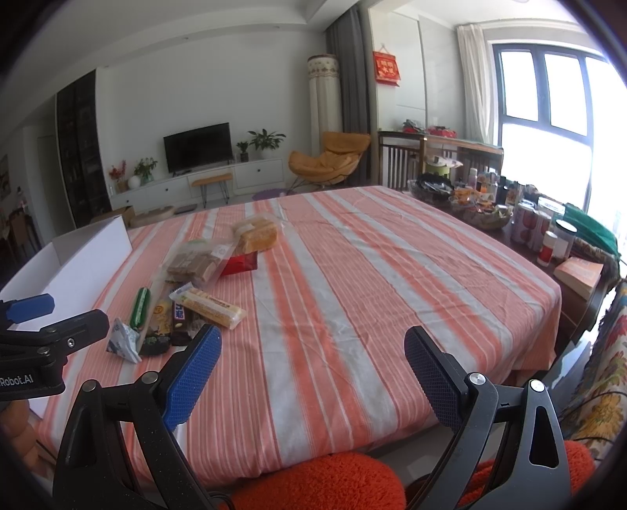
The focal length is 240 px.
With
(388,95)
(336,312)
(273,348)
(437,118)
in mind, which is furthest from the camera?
(437,118)

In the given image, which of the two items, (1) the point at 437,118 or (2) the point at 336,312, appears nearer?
(2) the point at 336,312

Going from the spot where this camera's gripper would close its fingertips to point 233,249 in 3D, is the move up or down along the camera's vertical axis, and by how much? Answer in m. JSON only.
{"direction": "up", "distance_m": 0.052}

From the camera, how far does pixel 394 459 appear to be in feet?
0.626

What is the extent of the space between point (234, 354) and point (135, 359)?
0.131 meters

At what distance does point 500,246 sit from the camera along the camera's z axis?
40.5 cm

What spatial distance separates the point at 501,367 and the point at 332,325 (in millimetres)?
233

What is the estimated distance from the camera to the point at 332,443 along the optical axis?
156mm

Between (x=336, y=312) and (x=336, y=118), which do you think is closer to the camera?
(x=336, y=312)

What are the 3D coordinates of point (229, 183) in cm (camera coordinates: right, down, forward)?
(-96.5, -91.2, 268.9)

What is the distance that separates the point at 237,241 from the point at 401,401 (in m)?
0.328

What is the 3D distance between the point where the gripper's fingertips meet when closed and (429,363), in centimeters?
6.7

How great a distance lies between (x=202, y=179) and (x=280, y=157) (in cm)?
99.2

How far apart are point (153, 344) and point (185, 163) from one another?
2.989 metres

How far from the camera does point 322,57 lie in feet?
6.914

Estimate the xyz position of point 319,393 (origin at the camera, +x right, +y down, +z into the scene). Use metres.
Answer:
(0.008, 0.123, 0.198)

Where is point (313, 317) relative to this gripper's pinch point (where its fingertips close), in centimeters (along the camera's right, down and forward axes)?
(0.3, 3.4, 16.0)

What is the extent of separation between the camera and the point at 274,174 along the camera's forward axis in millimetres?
2816

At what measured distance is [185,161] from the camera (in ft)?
8.372

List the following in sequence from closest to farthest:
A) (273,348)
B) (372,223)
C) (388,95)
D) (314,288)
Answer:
(273,348)
(314,288)
(372,223)
(388,95)

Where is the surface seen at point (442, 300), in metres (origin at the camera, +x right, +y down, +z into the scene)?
(0.180, 0.056, 0.290)

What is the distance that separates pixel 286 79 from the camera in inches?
95.78

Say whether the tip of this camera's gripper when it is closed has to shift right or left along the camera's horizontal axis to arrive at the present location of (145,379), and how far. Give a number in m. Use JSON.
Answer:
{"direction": "left", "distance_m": 0.058}

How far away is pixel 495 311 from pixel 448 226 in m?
0.298

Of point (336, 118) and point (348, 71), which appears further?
point (336, 118)

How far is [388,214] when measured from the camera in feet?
1.910

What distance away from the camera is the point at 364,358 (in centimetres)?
22.7
